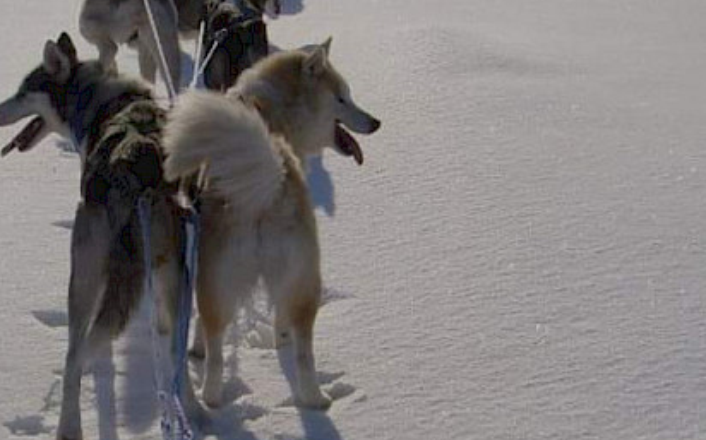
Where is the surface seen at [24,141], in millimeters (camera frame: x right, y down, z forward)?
(-982, -237, 4111)

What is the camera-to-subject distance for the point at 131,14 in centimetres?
616

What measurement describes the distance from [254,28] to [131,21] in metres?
0.99

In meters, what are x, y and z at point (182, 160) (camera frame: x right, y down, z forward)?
(-0.38, -0.13, 3.07)

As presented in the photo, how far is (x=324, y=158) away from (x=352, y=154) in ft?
4.03

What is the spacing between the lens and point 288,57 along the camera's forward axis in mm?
4306

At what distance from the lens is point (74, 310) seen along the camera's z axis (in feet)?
10.9

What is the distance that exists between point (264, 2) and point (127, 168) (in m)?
3.53

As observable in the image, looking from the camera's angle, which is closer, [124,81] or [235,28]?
[124,81]

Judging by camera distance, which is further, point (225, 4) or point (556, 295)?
point (225, 4)

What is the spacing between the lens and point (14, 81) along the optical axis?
6633 millimetres

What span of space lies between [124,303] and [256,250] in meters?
0.34

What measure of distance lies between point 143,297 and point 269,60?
4.00 feet

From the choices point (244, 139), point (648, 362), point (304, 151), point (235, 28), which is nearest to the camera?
point (244, 139)

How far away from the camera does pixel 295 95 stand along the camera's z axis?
14.1ft

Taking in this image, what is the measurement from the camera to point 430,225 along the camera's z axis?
4749 mm

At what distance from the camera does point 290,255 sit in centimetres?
334

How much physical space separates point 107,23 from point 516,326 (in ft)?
9.73

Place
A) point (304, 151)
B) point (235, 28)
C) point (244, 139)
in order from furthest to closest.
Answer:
point (235, 28)
point (304, 151)
point (244, 139)

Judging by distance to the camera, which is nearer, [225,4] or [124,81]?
[124,81]

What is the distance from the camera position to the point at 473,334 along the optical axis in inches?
154

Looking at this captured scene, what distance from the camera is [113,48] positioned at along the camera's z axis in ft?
20.7

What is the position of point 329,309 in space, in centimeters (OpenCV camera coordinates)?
(-7, 27, 417)
